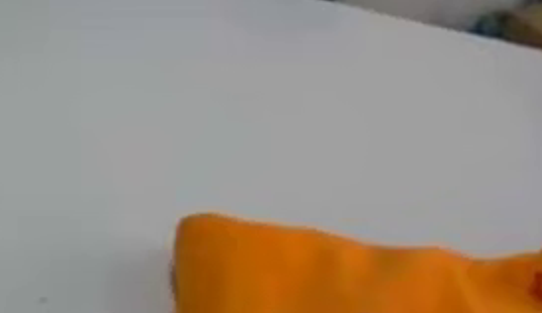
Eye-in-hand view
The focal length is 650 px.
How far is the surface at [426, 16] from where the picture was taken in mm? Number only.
2425

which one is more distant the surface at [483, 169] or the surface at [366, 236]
surface at [483, 169]

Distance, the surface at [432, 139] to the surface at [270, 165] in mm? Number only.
167

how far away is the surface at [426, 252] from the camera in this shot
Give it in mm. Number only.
326

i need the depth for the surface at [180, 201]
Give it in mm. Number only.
333

